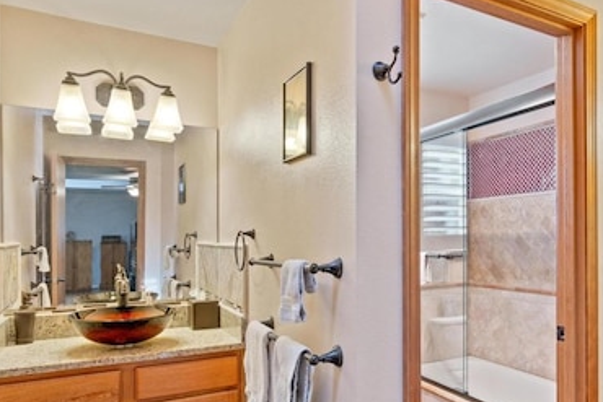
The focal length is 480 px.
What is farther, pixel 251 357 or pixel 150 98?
pixel 150 98

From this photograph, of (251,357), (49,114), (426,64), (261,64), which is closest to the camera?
(251,357)

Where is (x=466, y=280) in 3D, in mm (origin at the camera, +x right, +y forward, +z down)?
(1357, 3673, 652)

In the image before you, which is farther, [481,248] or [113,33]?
[481,248]

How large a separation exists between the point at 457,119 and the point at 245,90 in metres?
1.70

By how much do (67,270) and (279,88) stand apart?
4.96 ft

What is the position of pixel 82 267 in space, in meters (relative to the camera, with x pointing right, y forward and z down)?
(-1.09, 2.66, 0.36)

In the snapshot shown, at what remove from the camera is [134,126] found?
106 inches

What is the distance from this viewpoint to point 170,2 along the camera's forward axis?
2.45m

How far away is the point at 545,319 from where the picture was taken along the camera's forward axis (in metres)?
3.05

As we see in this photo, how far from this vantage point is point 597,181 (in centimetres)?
171

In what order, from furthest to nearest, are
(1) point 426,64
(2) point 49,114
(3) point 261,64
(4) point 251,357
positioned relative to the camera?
1. (1) point 426,64
2. (2) point 49,114
3. (3) point 261,64
4. (4) point 251,357

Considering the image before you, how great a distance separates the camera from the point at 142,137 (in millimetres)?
2800

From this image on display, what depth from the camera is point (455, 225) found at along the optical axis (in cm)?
377

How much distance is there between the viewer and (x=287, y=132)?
5.94 ft

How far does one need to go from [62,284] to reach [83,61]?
1131 mm

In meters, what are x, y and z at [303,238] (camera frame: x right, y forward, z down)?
(0.02, 1.69, 0.14)

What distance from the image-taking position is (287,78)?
73.0 inches

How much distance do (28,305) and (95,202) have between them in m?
0.58

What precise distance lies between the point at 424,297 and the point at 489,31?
6.50ft

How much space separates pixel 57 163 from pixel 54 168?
3 cm

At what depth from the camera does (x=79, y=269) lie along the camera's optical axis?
2.65 m
